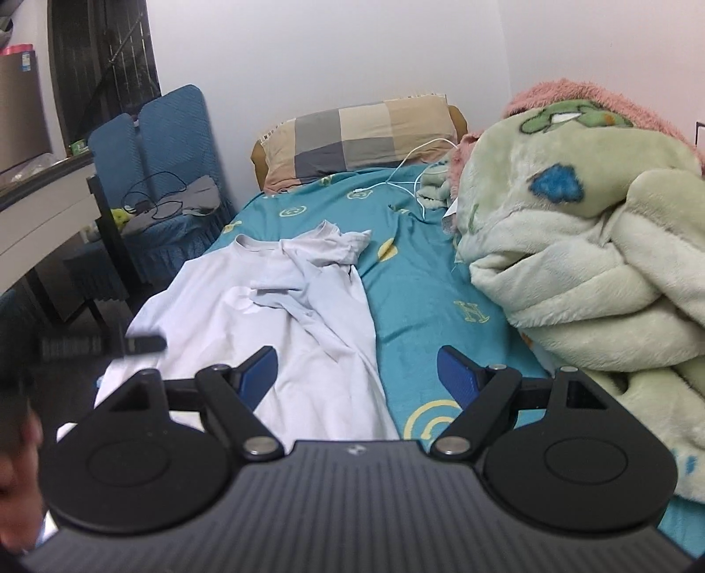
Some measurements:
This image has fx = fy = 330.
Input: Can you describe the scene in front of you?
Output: I see a bedroom with a bed against pale walls, with a light-coloured garment spread out on it and thick fleecy bedding piled to the right. On the left there are chairs with blue covers and part of a table. My gripper's two dark fingers are at the bottom of the view.
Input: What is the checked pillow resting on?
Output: It is resting at the head end of the bed.
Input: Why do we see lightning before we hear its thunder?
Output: Light travels much faster than sound, so the flash reaches us first.
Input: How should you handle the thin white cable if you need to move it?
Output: I should lift it gently without pulling it tight, so it doesn't snag or get damaged.
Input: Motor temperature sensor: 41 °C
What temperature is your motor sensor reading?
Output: 41 °C
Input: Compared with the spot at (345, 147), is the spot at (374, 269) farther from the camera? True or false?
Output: False
